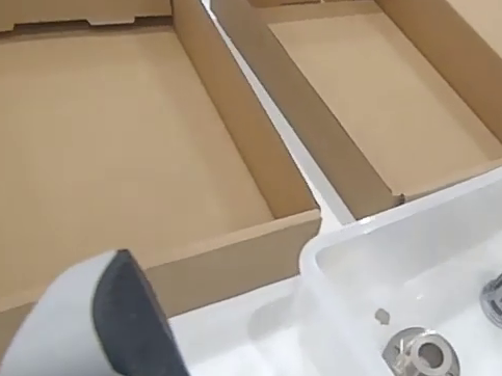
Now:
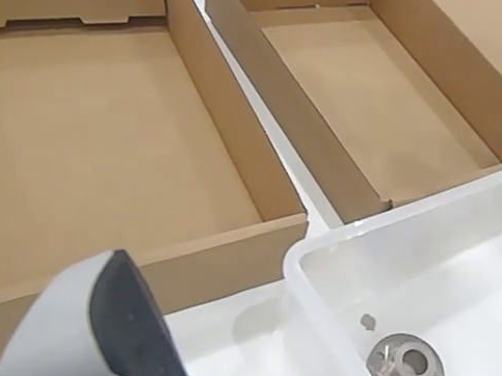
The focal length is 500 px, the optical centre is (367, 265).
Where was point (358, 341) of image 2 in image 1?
[374, 335]
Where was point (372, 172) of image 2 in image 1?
[383, 167]
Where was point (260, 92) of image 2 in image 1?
[268, 90]
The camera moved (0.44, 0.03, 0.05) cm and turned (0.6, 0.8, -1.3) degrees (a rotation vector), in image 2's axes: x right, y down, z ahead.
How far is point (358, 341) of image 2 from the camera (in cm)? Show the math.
Match in image 1: (374, 335)
Lens distortion: small
Corrected for the turn = (374, 335) rotated by (-0.6, -0.8, 1.3) degrees = (365, 340)
Disparity in x = 365 - 358 = 7 px, too small to triangulate
Depth by eye ≈ 35.6 cm
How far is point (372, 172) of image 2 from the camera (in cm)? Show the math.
Match in image 1: (383, 167)
Lens distortion: small
Corrected for the turn = (383, 167) rotated by (-0.6, -0.8, 1.3) degrees = (378, 173)
Disparity in x = 378 - 372 = 6 px, too small to triangulate
Depth by eye ≈ 45.1 cm
